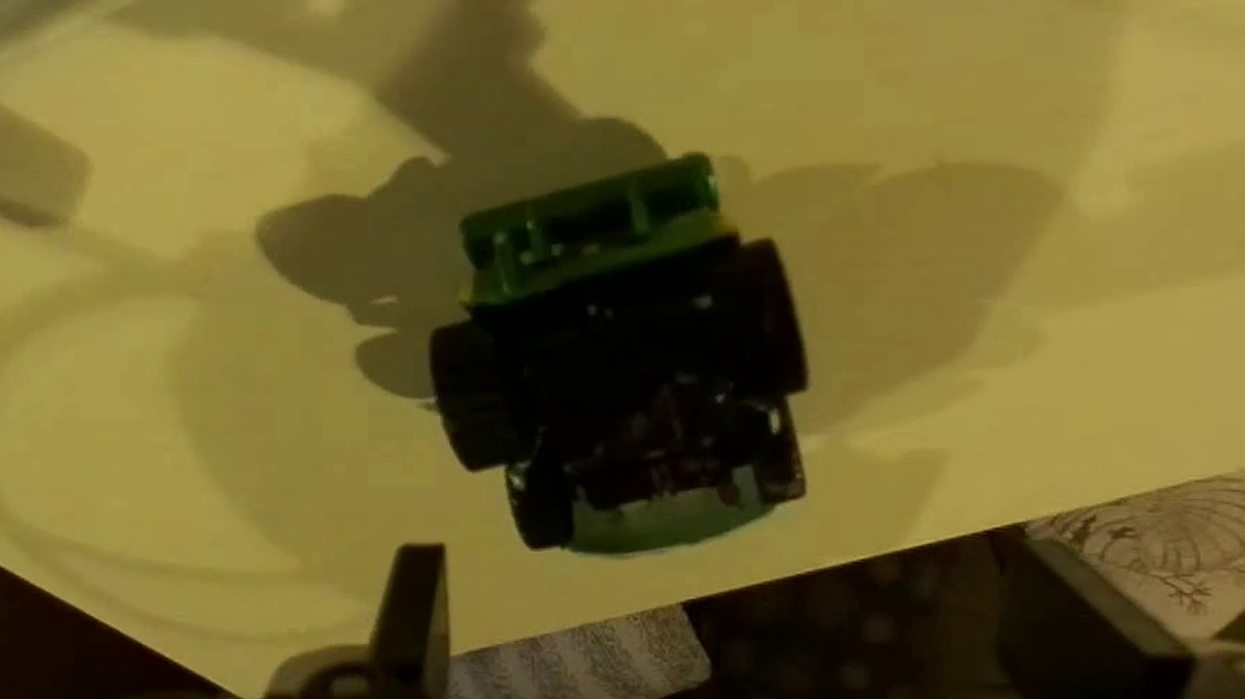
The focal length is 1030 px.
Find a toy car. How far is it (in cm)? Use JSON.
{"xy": [622, 362], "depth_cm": 18.4}
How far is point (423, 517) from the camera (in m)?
0.297
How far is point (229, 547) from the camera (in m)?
0.302
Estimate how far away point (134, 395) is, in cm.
24.1
